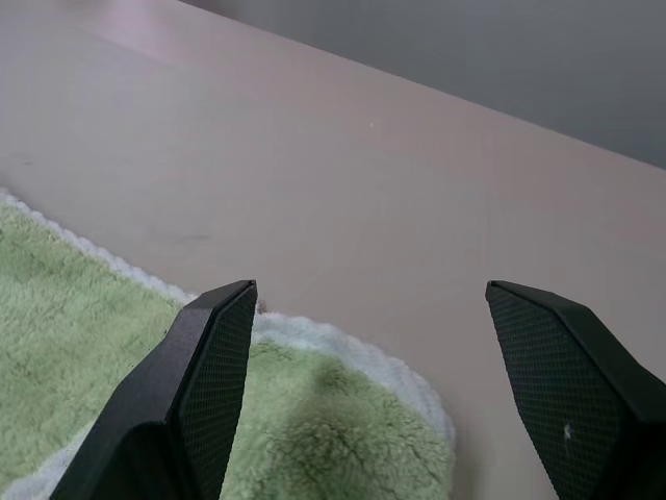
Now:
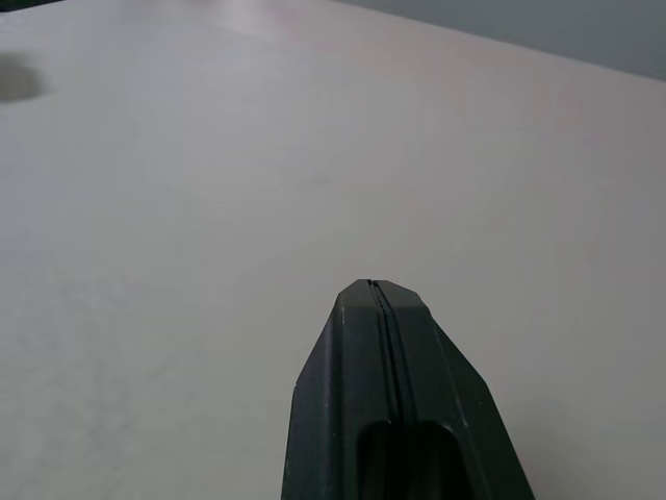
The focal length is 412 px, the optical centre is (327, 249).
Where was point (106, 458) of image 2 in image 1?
out of view
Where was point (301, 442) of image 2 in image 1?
on the gripper
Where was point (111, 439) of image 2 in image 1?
out of view
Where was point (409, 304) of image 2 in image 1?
on the gripper
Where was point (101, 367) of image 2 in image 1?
out of view
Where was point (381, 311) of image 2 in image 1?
on the gripper
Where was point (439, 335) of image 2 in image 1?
on the gripper
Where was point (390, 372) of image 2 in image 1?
on the gripper
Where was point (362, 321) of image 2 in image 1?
on the gripper
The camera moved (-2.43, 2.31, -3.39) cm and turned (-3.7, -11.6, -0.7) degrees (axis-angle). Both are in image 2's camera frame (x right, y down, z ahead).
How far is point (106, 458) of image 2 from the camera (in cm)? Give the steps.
Same point in image 1: out of view, so can't triangulate
Depth ≈ 13.6 cm
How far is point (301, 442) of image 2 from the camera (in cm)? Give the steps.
Same point in image 1: it moves with the camera, so can't triangulate
Depth ≈ 6.0 cm
